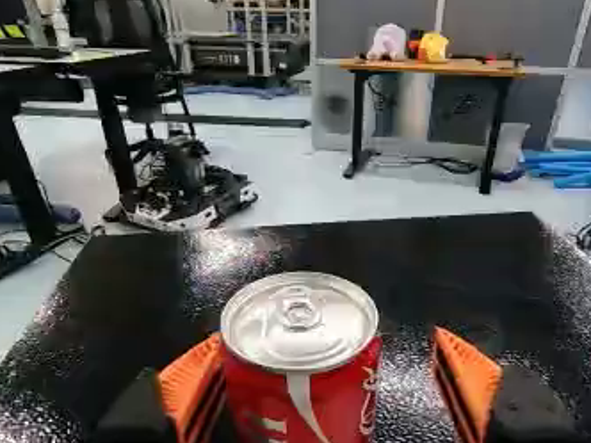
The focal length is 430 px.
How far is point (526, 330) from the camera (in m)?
0.303
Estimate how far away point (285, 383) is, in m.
0.129
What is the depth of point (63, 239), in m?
2.026
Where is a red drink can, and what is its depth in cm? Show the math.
Position in the image: (303, 420)
Opposite edges: (230, 410), (374, 410)
Apparent size = 374 - 230 = 144 px
Actual size ≈ 5.0 cm
Depth = focal length * actual size / apparent size = 430 * 5.0 / 144 = 14.9 cm
